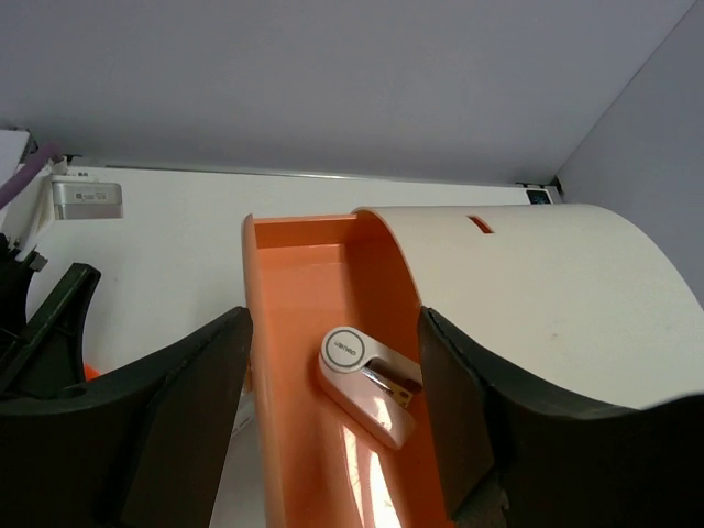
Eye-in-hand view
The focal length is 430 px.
Quick check: how far is pixel column 441, row 165 from pixel column 435, row 363? Answer in cm. Answer in JSON. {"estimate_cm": 56.4}
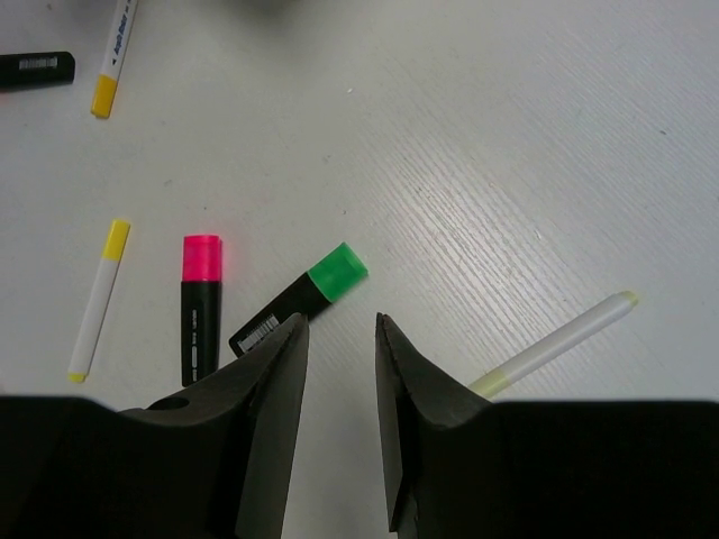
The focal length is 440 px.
Quick check: how far is pixel column 174, row 345 from pixel column 692, row 126? Answer in cm. Answer in JSON. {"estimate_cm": 37.7}
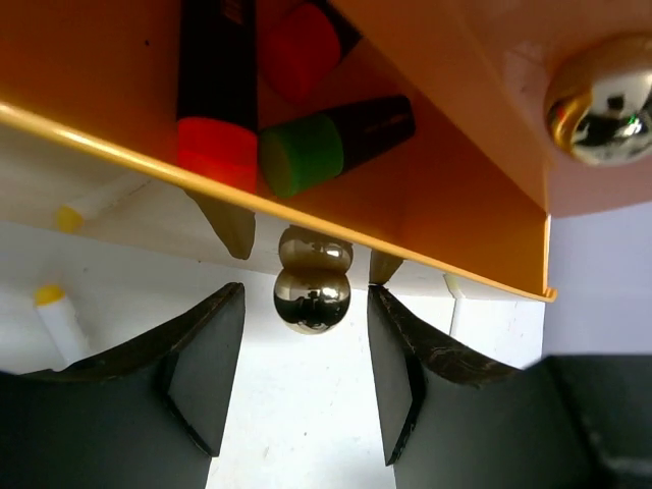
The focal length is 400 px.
Quick check: how far is pixel column 578, row 61 from pixel column 328, row 393? Answer in cm. Answer in JSON. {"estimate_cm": 29.8}
